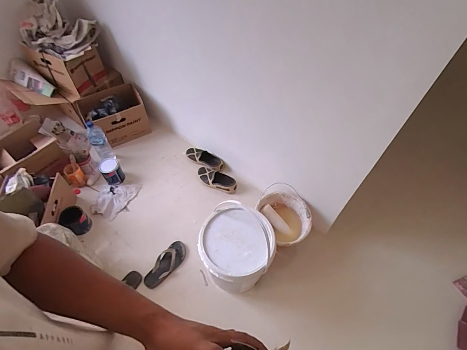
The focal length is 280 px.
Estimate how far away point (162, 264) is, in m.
1.38
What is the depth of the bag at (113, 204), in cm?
164.3
